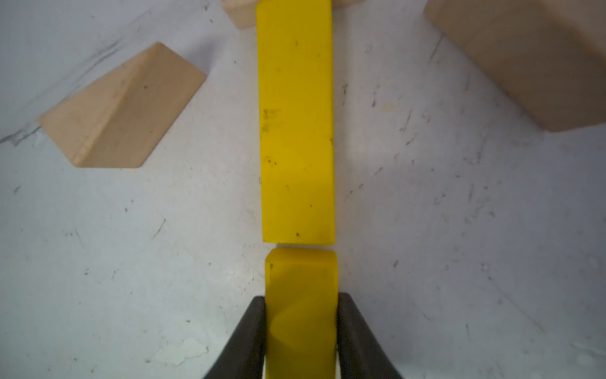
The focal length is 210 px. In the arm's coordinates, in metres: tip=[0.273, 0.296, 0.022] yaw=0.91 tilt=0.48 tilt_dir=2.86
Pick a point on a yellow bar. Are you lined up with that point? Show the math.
Yellow bar: pixel (293, 24)
Going straight down, the gripper lands at: (301, 307)
Gap right in the picture ≈ 0.000 m
Gap up in the picture ≈ 0.108 m
Picture right, in the arm's axes = (cos(yaw), sin(yaw)) = (cos(0.91), sin(0.91)) = (0.614, 0.790)
Picture up, in the arm's axes = (-sin(yaw), cos(yaw)) = (-0.790, 0.614)
Move = gap right × picture right + gap up × picture up = 0.000 × (0.614, 0.790) + 0.108 × (-0.790, 0.614) = (-0.085, 0.066) m
New position = tip + move = (0.273, 0.296) + (-0.085, 0.066) = (0.188, 0.362) m
Distance to move = √((-0.085)² + 0.066²) = 0.108 m
Lined up (within 0.02 m)? 0.108 ≥ 0.02, so no
